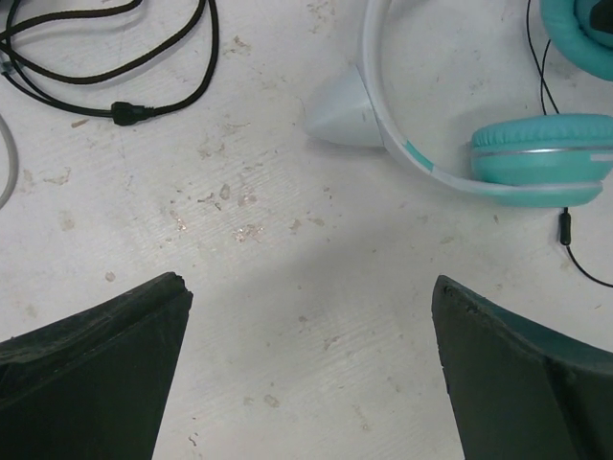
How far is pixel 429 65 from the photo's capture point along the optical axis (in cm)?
31.0

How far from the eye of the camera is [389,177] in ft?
1.006

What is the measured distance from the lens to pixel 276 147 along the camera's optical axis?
0.303 m

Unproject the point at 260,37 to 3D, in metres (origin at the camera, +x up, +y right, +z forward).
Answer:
(0.140, -0.034, 0.304)

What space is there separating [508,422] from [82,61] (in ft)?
1.091

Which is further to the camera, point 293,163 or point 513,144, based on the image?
point 293,163

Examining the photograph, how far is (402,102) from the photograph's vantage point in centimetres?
30.8

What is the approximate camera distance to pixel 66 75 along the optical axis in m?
0.296

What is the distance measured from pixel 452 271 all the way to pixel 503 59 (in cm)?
16.7

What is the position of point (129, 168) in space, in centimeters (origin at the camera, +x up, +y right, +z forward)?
(4.4, -12.5, 29.8)

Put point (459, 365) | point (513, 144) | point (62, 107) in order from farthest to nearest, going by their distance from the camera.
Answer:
1. point (62, 107)
2. point (513, 144)
3. point (459, 365)

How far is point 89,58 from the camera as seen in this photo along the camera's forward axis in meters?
0.297

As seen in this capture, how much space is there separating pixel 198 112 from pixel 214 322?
5.94 inches

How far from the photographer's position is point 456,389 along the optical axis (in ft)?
0.387

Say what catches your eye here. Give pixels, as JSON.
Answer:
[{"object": "grey cable", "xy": [13, 163]}]

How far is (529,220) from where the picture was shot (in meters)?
0.311

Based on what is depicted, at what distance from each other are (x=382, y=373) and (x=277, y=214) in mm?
141

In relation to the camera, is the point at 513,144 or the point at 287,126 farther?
the point at 287,126
